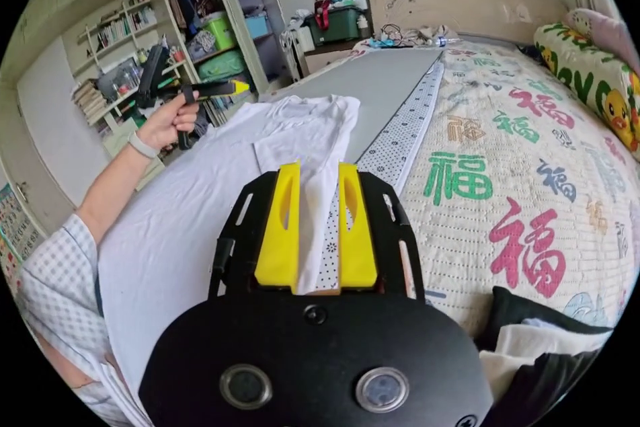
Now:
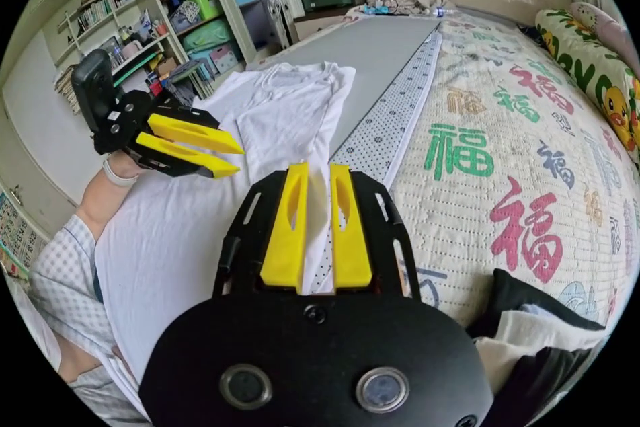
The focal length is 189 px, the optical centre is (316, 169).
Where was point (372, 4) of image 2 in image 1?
[377, 37]
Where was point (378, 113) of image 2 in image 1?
[381, 144]
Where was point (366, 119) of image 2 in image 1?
[370, 150]
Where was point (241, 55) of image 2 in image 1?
[253, 86]
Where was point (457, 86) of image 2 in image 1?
[457, 114]
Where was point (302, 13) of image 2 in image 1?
[311, 47]
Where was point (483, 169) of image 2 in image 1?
[482, 192]
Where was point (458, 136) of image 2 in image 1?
[458, 162]
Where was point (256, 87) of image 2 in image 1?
[267, 118]
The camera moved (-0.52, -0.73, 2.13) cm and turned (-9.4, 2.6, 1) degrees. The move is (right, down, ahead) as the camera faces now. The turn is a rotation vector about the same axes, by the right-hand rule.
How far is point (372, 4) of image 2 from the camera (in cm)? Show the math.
In image 1: (377, 37)
Lens distortion: too large to triangulate
Depth ≈ 144.8 cm
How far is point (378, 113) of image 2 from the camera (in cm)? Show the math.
In image 1: (381, 144)
Lens distortion: small
Without the rotation = (381, 144) rotated by (9.4, -2.6, -1) degrees = (373, 111)
Parallax in x = 373 − 378 = -5 px, too small to triangulate
Depth ≈ 36.8 cm
